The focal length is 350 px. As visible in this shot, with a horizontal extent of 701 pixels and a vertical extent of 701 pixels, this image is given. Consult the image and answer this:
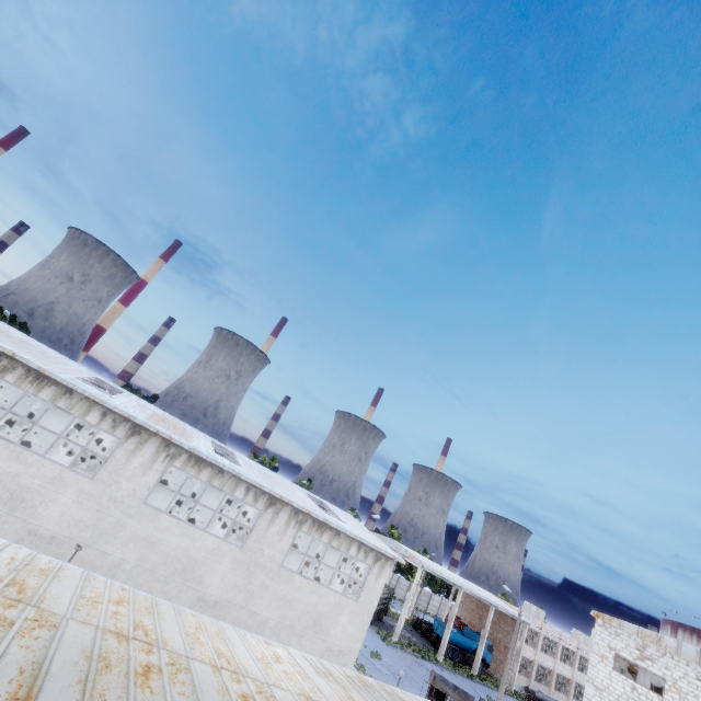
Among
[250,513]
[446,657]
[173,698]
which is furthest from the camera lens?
[446,657]

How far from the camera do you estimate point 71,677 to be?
14.8 ft

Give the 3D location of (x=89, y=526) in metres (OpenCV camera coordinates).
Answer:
(-11.79, 7.93, 15.81)

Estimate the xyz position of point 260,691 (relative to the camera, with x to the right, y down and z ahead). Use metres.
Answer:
(-1.71, 6.45, 6.62)

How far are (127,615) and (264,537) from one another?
13.0 metres

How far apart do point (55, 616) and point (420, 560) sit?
42860 millimetres

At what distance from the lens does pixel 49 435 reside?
40969 mm

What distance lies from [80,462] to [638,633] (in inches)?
1716

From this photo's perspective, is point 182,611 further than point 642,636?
No

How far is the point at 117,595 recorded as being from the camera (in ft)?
25.7

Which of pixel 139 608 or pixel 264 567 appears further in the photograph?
pixel 264 567

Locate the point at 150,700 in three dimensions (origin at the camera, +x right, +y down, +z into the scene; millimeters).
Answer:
(-2754, 4821, 4828)

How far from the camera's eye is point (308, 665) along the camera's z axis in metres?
9.41

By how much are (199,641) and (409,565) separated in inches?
3070

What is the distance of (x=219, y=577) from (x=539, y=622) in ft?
175

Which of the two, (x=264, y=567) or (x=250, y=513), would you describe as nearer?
(x=264, y=567)

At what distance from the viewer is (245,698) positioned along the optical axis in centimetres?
613

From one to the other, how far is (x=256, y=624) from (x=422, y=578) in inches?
1808

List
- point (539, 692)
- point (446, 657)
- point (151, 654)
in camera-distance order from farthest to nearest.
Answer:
point (539, 692) > point (446, 657) > point (151, 654)

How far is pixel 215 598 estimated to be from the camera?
17609 mm

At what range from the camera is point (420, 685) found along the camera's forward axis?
97.1ft

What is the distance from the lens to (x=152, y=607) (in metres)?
8.12

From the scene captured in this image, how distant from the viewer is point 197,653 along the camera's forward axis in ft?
22.7
